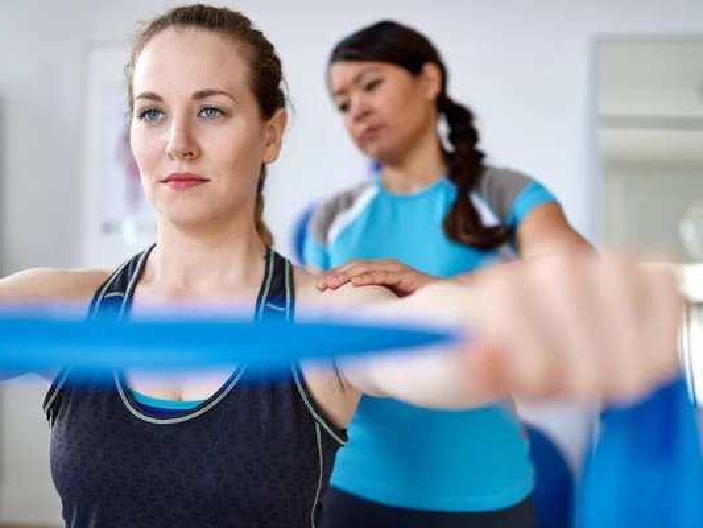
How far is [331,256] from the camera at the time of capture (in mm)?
1710

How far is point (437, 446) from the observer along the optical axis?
149cm

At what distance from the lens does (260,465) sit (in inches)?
39.9

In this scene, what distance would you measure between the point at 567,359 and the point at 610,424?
152mm

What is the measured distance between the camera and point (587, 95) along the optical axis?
3.58 metres

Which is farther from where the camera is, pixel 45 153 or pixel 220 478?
pixel 45 153

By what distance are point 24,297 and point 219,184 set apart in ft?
1.06

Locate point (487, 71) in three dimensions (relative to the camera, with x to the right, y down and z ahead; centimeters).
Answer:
(66, -94, 365)

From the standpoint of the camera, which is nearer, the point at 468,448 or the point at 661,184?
the point at 468,448

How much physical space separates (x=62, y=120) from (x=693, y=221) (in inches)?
126

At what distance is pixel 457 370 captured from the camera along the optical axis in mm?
682

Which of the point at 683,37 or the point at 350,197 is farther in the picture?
the point at 683,37

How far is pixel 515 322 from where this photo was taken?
46 cm

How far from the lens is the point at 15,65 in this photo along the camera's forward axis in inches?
160

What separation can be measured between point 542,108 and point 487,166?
6.99ft

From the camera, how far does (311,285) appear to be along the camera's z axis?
1.16 meters

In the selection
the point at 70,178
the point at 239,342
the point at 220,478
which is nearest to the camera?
the point at 239,342

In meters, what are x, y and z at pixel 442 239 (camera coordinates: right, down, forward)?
(0.19, -0.05, 1.59)

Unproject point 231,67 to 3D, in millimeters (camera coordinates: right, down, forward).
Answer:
(-187, -306, 1174)

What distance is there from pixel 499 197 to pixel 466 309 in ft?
3.59

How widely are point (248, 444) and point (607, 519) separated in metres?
0.57

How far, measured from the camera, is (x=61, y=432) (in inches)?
41.9

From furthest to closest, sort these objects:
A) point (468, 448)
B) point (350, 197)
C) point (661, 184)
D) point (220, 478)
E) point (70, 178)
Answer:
point (70, 178), point (661, 184), point (350, 197), point (468, 448), point (220, 478)
